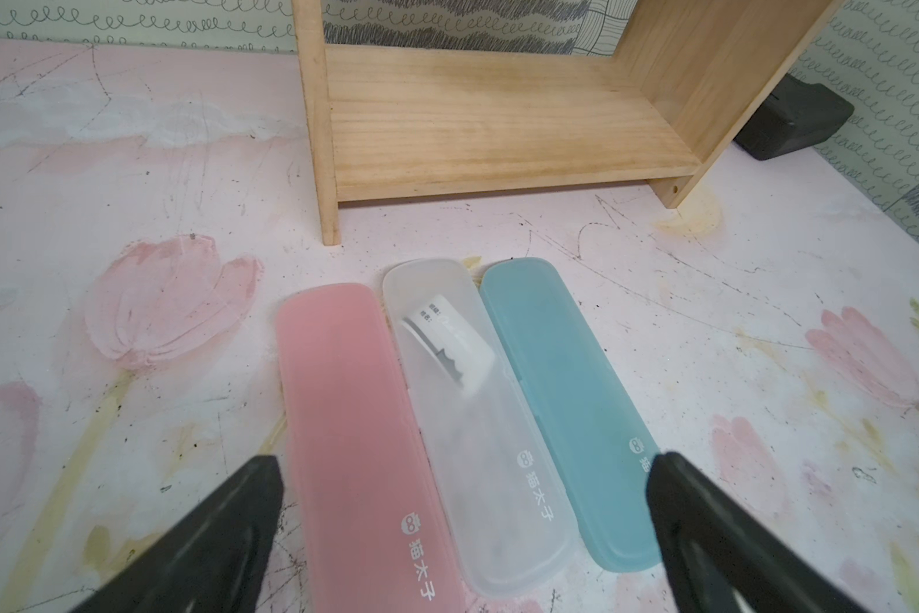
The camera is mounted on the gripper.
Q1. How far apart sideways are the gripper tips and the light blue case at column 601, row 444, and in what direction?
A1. Right 9 centimetres

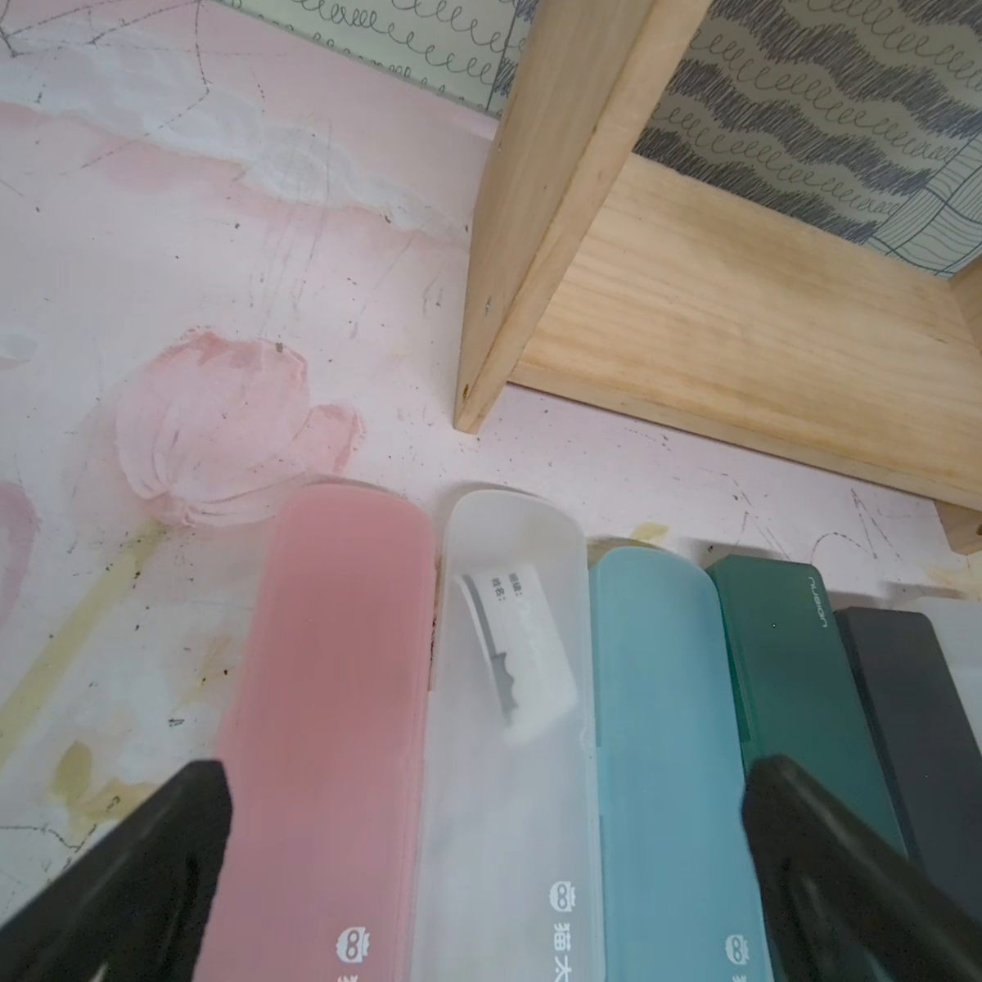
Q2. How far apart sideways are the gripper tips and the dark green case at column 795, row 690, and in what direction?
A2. Right 16 centimetres

